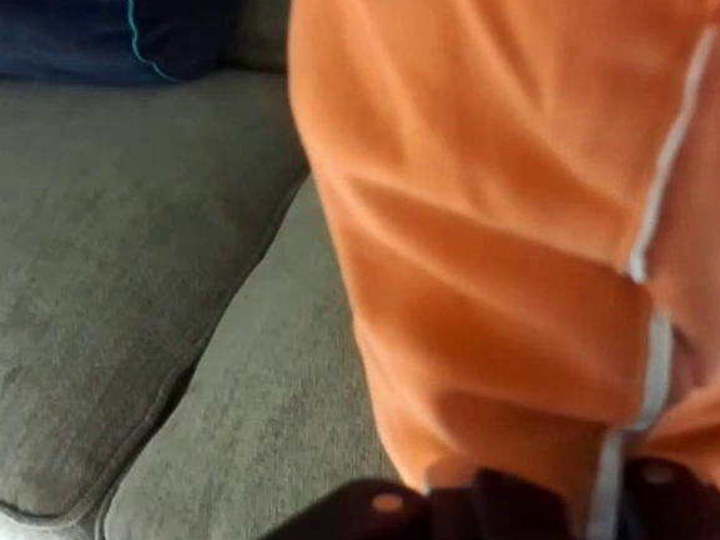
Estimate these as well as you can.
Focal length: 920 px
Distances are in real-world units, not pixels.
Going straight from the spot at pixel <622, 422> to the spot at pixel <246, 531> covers 45.7 centimetres.
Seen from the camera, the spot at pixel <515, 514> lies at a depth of 11.6 centimetres.
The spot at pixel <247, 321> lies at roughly 65.7 centimetres from the camera.
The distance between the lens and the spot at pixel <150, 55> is 81.4 centimetres.
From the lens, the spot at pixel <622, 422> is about 13.3 centimetres away.
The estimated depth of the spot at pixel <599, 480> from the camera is 13.2 centimetres.
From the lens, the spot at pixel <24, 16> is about 83.3 centimetres away.
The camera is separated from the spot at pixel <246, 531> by 55.5 centimetres.
